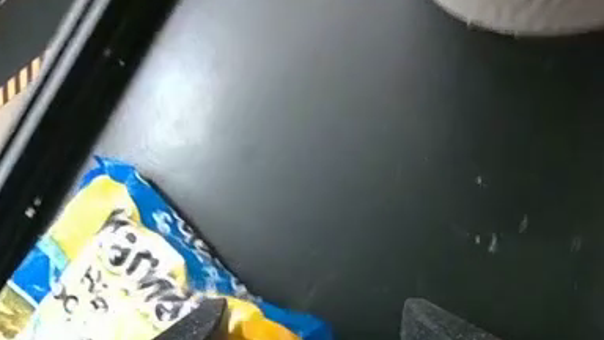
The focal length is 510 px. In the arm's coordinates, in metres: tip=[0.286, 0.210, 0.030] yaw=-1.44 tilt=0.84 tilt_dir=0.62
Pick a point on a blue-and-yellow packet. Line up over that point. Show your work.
Blue-and-yellow packet: pixel (117, 321)
Where the gripper would land: (327, 324)
Gap right in the image: about -0.059 m
Gap up in the image: about 0.006 m
Image right, in the arm's axes = (cos(yaw), sin(yaw)) = (cos(-1.44), sin(-1.44)) = (0.130, -0.991)
Image up, in the arm's axes = (-sin(yaw), cos(yaw)) = (0.991, 0.130)
Move = gap right * image right + gap up * image up = -0.059 * (0.130, -0.991) + 0.006 * (0.991, 0.130) = (-0.002, 0.059) m
New position = tip + move = (0.286, 0.210) + (-0.002, 0.059) = (0.284, 0.269) m
Distance to move = sqrt((-0.002)^2 + 0.059^2) = 0.059 m
Already lined up (within 0.02 m)? 0.059 >= 0.02, so no
